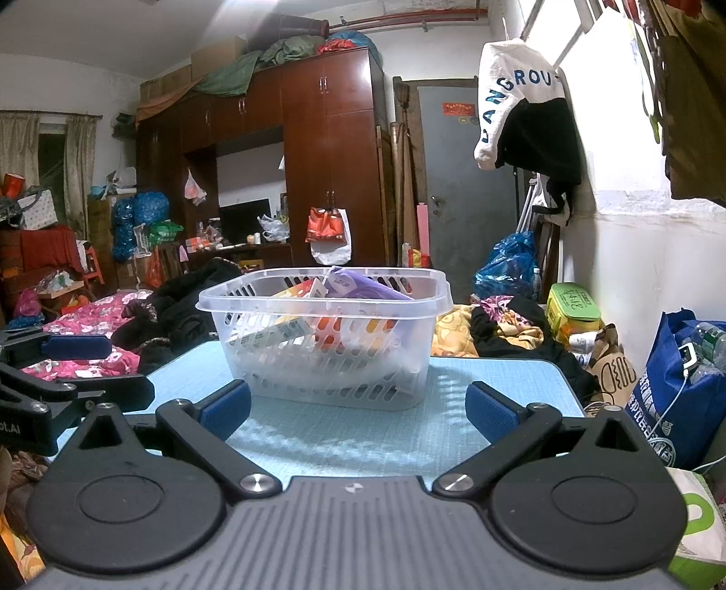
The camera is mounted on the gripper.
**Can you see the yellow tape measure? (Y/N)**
N

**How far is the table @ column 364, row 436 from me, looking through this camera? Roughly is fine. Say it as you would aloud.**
thirty-two centimetres

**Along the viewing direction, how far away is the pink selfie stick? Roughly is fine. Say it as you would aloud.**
can't see any pink selfie stick

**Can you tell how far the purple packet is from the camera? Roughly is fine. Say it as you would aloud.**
forty centimetres

